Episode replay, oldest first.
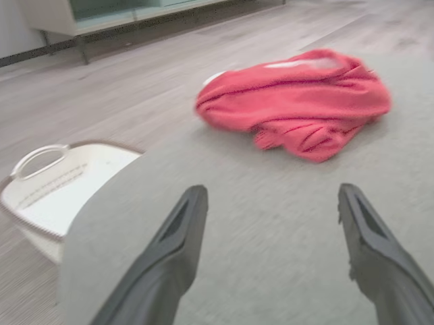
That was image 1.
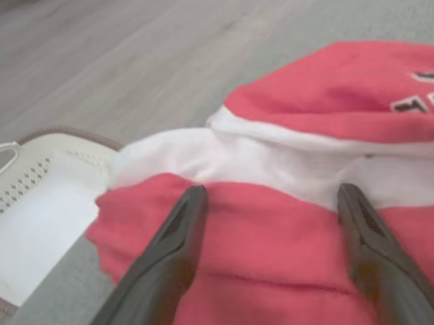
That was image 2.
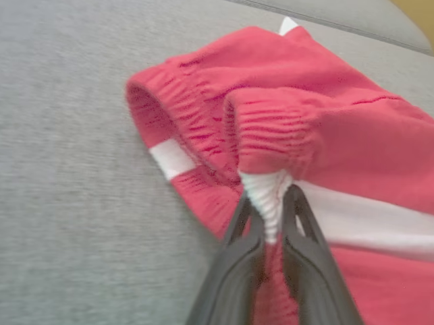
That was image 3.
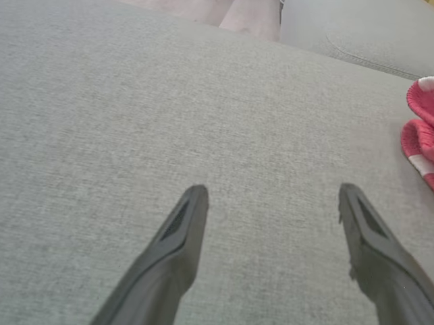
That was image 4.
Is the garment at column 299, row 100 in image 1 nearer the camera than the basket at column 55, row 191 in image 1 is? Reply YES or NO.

YES

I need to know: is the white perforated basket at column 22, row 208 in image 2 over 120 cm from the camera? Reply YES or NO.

NO

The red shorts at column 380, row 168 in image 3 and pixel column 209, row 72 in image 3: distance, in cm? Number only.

8.6

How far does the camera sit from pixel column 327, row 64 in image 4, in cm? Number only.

34.4

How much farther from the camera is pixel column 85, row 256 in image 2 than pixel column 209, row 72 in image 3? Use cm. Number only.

2.4

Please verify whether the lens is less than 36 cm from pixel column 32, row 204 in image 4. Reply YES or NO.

YES

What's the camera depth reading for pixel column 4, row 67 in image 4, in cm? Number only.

23.5

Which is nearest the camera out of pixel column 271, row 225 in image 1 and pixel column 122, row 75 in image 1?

pixel column 271, row 225 in image 1

